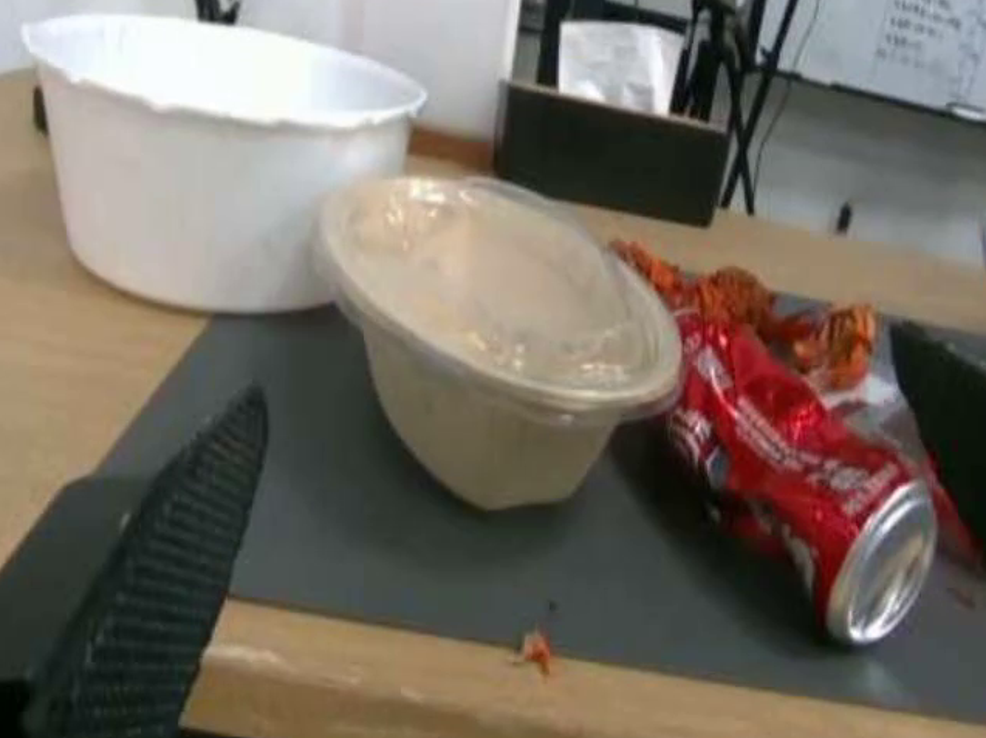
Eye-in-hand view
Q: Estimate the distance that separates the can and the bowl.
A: Taking depth into account, the can and the bowl are 5.0 inches apart.
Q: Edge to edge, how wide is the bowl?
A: Measured across, the bowl comes to 6.8 inches.
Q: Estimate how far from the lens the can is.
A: The camera is separated from the can by 11.7 inches.
